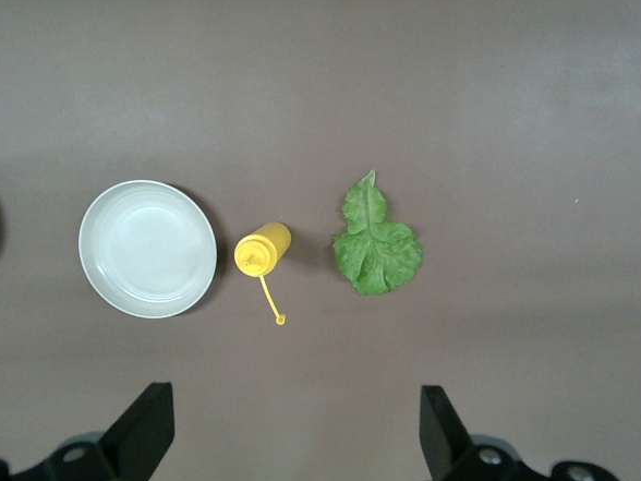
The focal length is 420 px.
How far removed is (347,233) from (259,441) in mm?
358

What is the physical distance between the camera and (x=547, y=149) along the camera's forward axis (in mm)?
560

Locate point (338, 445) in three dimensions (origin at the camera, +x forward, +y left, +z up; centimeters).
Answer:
(65.3, -2.8, -32.0)

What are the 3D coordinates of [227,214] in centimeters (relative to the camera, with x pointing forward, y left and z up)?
(60.3, 13.2, 3.7)

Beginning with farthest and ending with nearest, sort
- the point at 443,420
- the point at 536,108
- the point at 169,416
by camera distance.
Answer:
the point at 536,108 > the point at 169,416 > the point at 443,420

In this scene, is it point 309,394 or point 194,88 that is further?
point 309,394

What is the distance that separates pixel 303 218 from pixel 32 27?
44.9cm

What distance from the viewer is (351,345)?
2.048 feet

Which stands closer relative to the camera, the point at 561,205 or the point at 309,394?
the point at 561,205

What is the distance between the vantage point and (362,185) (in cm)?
57.5

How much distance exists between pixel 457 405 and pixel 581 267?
269 millimetres

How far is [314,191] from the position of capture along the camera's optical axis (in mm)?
590

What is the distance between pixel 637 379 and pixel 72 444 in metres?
0.741

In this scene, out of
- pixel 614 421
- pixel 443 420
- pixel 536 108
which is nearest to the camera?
pixel 443 420

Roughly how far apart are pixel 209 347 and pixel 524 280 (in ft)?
1.547

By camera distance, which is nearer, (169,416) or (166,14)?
(169,416)

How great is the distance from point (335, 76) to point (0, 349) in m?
0.656

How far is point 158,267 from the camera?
61.6 centimetres

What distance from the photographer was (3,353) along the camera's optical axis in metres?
0.663

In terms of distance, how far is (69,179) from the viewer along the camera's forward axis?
609mm

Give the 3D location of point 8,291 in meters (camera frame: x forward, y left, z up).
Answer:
(0.644, 0.475, -0.078)

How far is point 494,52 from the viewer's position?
54.4cm

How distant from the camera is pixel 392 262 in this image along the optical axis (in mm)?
583
